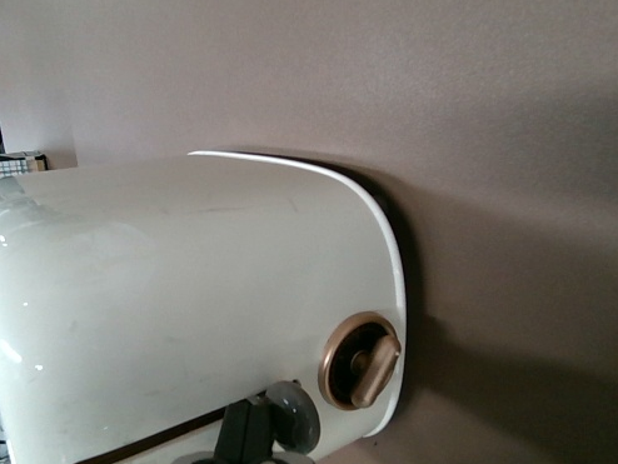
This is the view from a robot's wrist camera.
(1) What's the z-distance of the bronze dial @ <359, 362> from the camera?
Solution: 0.182 metres
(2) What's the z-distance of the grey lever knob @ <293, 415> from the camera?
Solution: 0.150 metres
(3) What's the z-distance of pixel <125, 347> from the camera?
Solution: 0.134 metres
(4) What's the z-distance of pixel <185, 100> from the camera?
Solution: 0.367 metres
